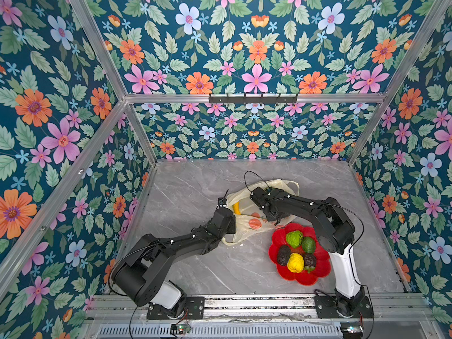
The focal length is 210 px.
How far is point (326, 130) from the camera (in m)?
1.120
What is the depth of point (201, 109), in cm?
101.5
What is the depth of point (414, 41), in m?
0.783
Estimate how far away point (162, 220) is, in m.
0.988
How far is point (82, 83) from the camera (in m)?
0.733
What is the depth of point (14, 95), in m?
0.518
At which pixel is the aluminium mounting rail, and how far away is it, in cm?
(98, 307), 76.8 cm
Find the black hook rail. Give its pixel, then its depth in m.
(244, 100), 0.926 m
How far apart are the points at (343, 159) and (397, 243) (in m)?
0.530
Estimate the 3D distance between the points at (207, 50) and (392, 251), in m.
1.173
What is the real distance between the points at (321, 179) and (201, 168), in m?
0.681
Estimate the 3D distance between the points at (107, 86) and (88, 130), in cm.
23.1
